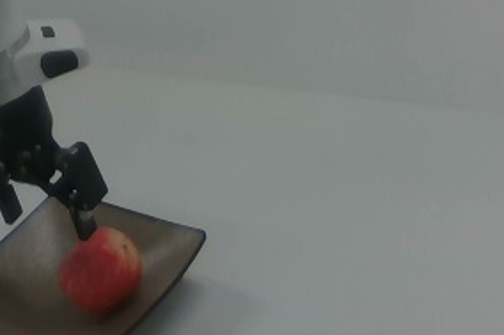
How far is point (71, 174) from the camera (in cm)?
95.2
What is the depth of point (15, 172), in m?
0.997
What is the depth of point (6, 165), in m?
0.987
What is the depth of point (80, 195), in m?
0.965
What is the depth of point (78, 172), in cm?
95.2
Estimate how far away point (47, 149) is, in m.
0.962
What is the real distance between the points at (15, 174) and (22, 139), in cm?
6.8
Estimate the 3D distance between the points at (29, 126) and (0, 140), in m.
0.028
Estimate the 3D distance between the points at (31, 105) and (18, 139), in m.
0.032
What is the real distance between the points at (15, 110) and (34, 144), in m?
0.041
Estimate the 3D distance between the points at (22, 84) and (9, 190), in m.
0.174
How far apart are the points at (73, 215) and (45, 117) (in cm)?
9.9
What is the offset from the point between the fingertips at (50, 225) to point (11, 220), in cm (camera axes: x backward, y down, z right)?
-1.8, -0.4, -4.0
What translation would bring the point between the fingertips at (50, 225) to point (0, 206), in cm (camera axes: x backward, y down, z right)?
-0.3, -1.9, -4.9
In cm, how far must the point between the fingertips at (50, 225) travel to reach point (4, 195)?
5.4
